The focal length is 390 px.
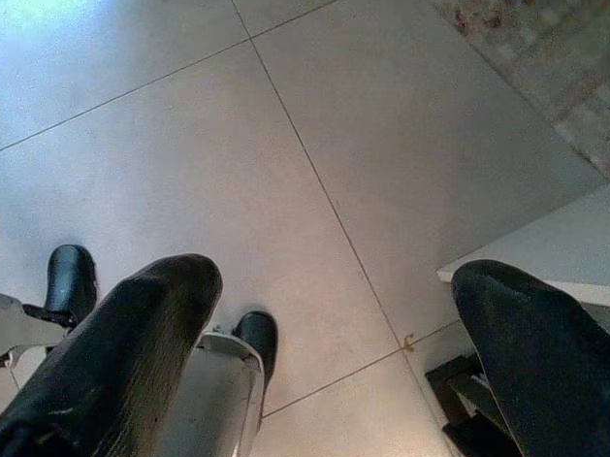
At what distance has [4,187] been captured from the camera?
65.6 centimetres

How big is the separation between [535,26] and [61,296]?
905 millimetres

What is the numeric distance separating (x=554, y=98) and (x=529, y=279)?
2.463 feet

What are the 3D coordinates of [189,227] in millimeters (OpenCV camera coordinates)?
(-193, -1, 653)

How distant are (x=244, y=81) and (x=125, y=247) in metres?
0.35

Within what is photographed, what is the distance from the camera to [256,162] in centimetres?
66.0

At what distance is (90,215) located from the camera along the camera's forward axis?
0.65 m

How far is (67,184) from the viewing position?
656 mm

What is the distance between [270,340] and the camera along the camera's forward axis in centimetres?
61.6

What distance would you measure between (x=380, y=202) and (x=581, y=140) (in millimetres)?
372

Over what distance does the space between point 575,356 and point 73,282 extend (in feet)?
2.23

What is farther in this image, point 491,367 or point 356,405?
point 356,405

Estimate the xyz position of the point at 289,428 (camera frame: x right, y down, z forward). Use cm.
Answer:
(-2.5, 33.5, 65.3)

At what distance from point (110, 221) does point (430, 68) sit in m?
0.61

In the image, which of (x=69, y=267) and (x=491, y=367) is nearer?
(x=491, y=367)

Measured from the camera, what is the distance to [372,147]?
0.66 m

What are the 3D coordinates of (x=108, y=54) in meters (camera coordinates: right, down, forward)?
(-0.340, -0.300, 0.668)

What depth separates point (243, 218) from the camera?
0.66 meters

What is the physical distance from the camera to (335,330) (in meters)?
0.66

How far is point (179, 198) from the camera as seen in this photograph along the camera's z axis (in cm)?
65.7

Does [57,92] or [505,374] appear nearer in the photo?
[505,374]
